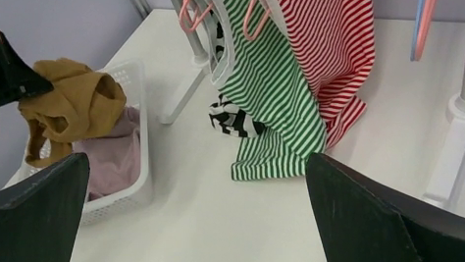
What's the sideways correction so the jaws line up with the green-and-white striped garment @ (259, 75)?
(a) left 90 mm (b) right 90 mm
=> (b)
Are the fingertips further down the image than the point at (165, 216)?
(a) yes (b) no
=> (b)
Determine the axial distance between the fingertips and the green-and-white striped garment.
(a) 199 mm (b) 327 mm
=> (b)
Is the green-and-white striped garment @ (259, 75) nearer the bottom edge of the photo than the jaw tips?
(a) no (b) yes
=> (a)
